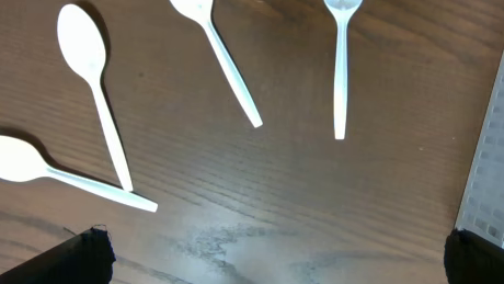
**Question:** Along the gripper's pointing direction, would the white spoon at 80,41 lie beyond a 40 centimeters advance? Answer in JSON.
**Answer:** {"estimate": false}

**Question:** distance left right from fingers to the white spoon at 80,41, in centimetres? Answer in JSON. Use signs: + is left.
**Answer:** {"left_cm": 16.8}

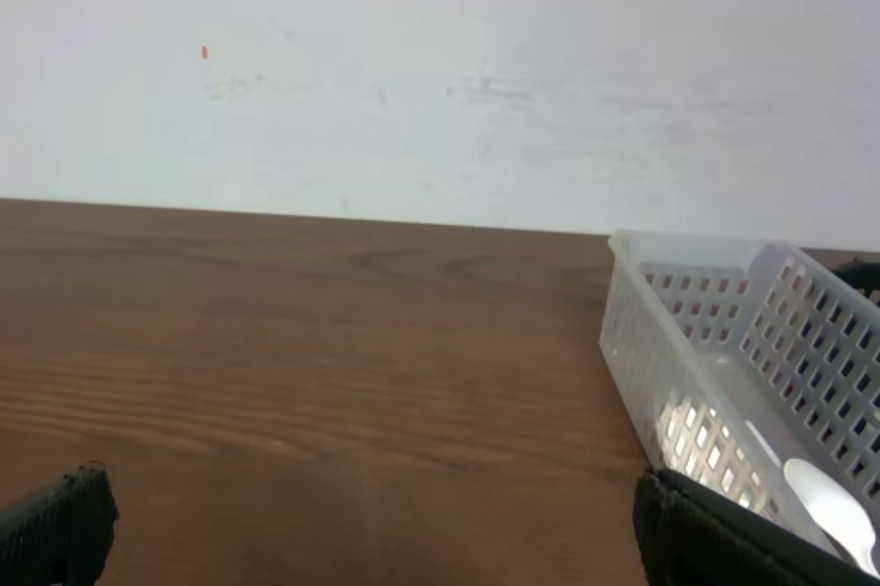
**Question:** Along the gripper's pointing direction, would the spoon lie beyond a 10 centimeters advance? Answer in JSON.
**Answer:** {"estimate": true}

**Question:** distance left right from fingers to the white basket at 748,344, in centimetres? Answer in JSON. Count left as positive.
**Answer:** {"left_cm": -27.7}

